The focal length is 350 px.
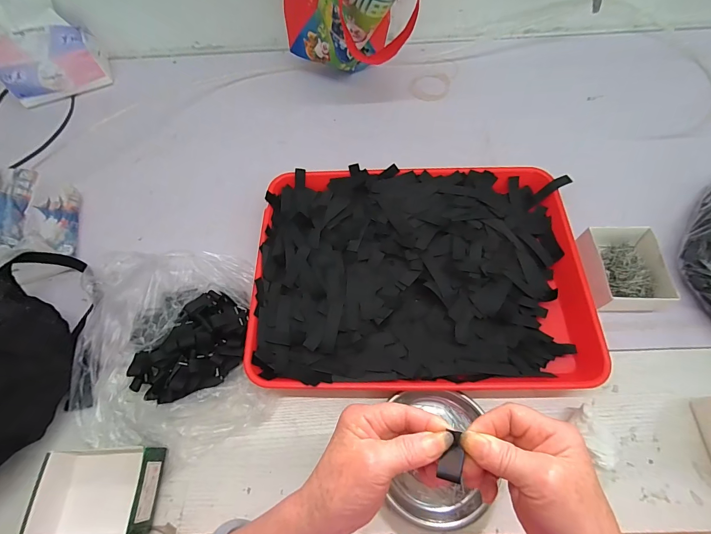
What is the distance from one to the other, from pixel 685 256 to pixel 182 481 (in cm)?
64.5

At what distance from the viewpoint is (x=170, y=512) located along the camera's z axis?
0.346 metres

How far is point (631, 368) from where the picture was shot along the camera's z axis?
1.323 ft

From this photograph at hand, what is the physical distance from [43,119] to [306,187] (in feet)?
1.736

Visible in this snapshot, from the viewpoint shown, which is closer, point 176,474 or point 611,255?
point 176,474

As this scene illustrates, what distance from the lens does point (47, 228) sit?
483 millimetres

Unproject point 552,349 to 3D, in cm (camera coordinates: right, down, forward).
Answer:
(22.7, 9.6, 39.6)

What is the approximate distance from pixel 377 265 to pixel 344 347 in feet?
0.361

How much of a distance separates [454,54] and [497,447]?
2.248ft

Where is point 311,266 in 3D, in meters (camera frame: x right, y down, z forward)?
(-0.057, 0.000, 0.448)

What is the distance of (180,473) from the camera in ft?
1.186

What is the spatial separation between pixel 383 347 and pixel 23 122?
2.485 ft

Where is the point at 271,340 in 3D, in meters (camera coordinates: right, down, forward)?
(-0.098, 0.087, 0.401)

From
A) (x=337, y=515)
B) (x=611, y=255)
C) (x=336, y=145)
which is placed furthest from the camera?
(x=336, y=145)

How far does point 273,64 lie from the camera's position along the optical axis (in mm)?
645

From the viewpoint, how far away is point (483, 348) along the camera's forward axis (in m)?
0.398

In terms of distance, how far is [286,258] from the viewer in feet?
1.479

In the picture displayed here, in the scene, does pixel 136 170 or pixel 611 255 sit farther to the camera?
pixel 136 170

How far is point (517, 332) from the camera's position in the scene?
15.88 inches

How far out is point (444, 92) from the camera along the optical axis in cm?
61.9

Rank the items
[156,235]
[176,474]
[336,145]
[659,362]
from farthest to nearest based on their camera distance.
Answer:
[336,145] → [156,235] → [659,362] → [176,474]

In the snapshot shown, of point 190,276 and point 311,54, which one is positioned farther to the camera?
point 311,54

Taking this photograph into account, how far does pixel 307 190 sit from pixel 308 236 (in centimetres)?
8.0
